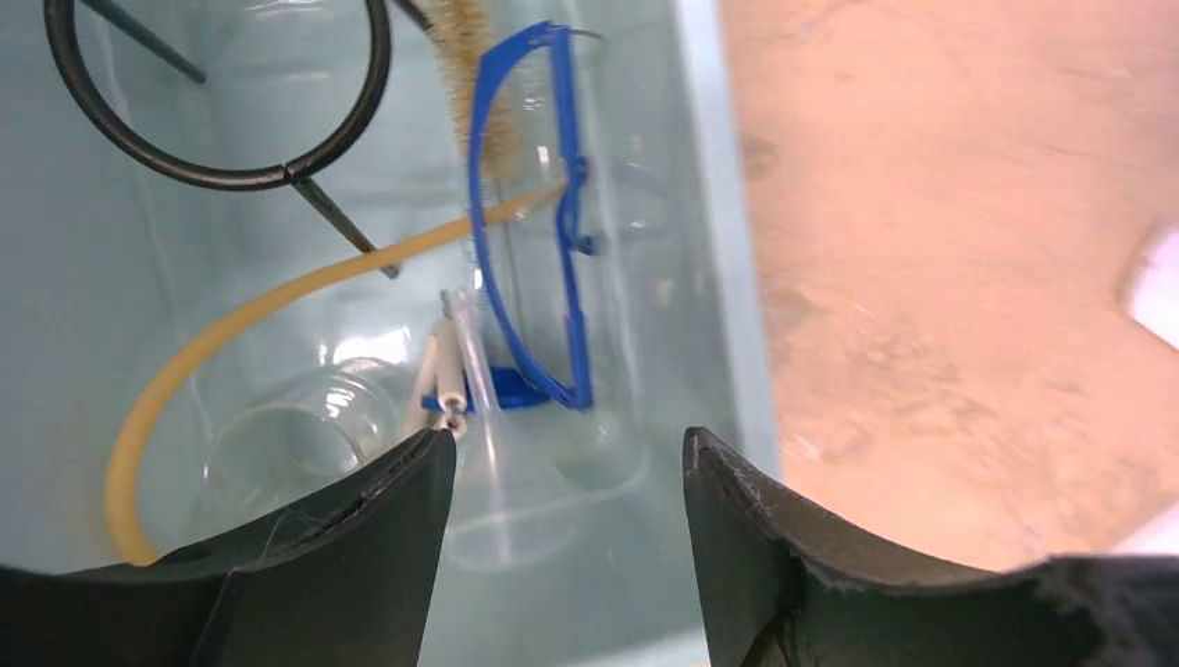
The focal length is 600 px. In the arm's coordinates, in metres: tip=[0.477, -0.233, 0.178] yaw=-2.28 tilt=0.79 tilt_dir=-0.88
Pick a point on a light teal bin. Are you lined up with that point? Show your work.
Light teal bin: pixel (136, 253)
Spot straight below the gripper: (533, 380)
Gap right in the image ~ -0.150 m
Gap up in the image ~ 0.053 m
Image right, in the arm's axes = (cos(yaw), sin(yaw)) = (cos(-2.28), sin(-2.28)) = (-0.651, -0.759)
Image up, in the arm's axes = (-sin(yaw), cos(yaw)) = (0.759, -0.651)
Move = gap right * image right + gap up * image up = -0.150 * (-0.651, -0.759) + 0.053 * (0.759, -0.651) = (0.138, 0.079) m
Target = tip + move = (0.477, -0.233) + (0.138, 0.079) = (0.615, -0.154) m
Distance to move = sqrt(0.138**2 + 0.079**2) = 0.159 m
Lined up (within 0.02 m)? 0.159 >= 0.02, so no
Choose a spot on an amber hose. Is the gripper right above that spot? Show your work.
Amber hose: pixel (170, 378)
Spot straight below the gripper: (533, 380)
Gap right in the image ~ -0.139 m
Gap up in the image ~ 0.006 m
Image right, in the arm's axes = (cos(yaw), sin(yaw)) = (cos(-2.28), sin(-2.28)) = (-0.651, -0.759)
Image up, in the arm's axes = (-sin(yaw), cos(yaw)) = (0.759, -0.651)
Move = gap right * image right + gap up * image up = -0.139 * (-0.651, -0.759) + 0.006 * (0.759, -0.651) = (0.095, 0.102) m
Target = tip + move = (0.477, -0.233) + (0.095, 0.102) = (0.572, -0.131) m
Distance to move = sqrt(0.095**2 + 0.102**2) = 0.139 m
Lined up (within 0.02 m)? 0.139 >= 0.02, so no
